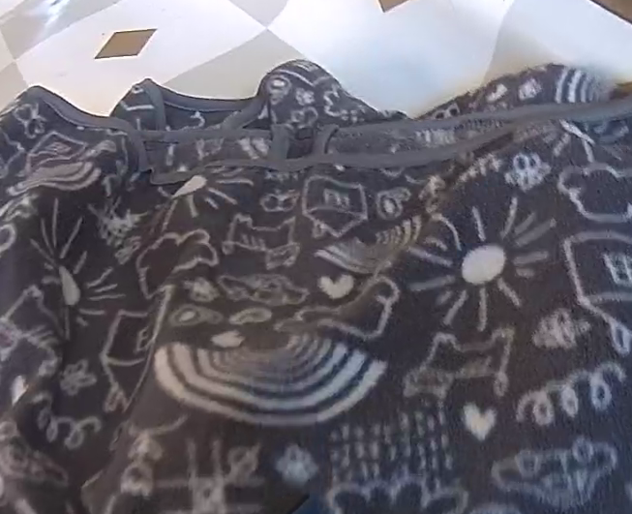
In camera coordinates, the point at [546, 384] has a depth of 22 centimetres.
The point at [465, 33] appears at a camera distance of 40 centimetres.
Of the point at [279, 432] and the point at [598, 131], nearest the camera position is the point at [279, 432].
Looking through the camera, the point at [95, 240] is about 32 centimetres away.
Of the point at [522, 16] and the point at [111, 437], the one farther from the camera is the point at [522, 16].
The direct distance between the point at [95, 240] and the point at [465, 33] works out to 24 centimetres.
